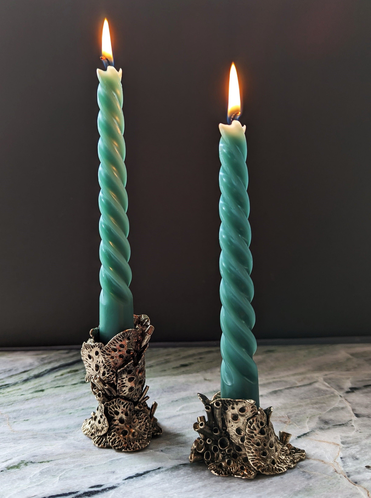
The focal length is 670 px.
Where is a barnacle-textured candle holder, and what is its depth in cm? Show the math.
Position in the image: (120, 389)
Opposite edges: (121, 450), (134, 315)
Size in the image = √((134 − 121)² + (450 − 315)²) = 136 px
True size ≈ 9.4 cm
Distance from the camera = focal length × true size / size in the image = 670 × 9.4 / 136 = 46.3 cm
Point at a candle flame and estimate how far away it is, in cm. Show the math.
Position in the image: (233, 95)
Opposite edges: (233, 62), (234, 119)
Size in the image = √((234 − 233)² + (119 − 62)²) = 57 px
True size ≈ 3.7 cm
Distance from the camera = focal length × true size / size in the image = 670 × 3.7 / 57 = 43.5 cm
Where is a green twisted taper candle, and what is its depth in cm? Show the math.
Position in the image: (236, 268)
Opposite edges: (229, 106), (239, 398)
Size in the image = √((239 − 229)² + (398 − 106)²) = 292 px
True size ≈ 18.8 cm
Distance from the camera = focal length × true size / size in the image = 670 × 18.8 / 292 = 43.1 cm
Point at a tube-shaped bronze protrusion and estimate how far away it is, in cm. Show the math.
Position in the image: (218, 414)
Opposite edges: (216, 400), (219, 430)
Size in the image = √((219 − 216)² + (430 − 400)²) = 30 px
True size ≈ 1.9 cm
Distance from the camera = focal length × true size / size in the image = 670 × 1.9 / 30 = 42.4 cm
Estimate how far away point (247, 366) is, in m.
0.432
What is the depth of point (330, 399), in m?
0.538
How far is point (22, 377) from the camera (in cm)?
59.9
